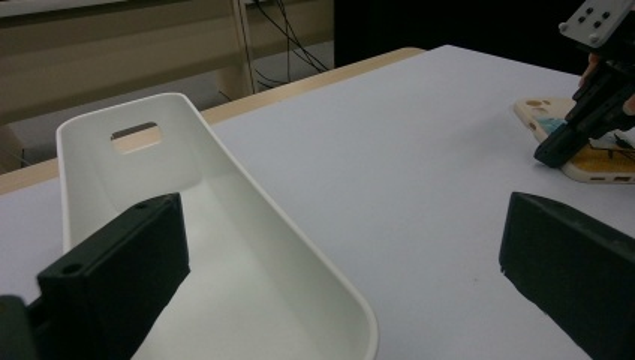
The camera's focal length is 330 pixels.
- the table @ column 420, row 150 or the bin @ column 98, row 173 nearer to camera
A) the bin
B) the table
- A
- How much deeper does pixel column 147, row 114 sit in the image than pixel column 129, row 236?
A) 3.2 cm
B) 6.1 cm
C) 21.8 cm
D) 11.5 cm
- C
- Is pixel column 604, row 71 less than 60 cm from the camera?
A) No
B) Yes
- B
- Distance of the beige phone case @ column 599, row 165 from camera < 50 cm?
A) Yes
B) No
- A
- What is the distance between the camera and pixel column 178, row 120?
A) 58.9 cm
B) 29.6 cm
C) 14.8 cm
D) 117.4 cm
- B
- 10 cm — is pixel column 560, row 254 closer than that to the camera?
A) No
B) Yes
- B
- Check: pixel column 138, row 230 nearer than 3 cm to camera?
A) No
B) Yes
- A
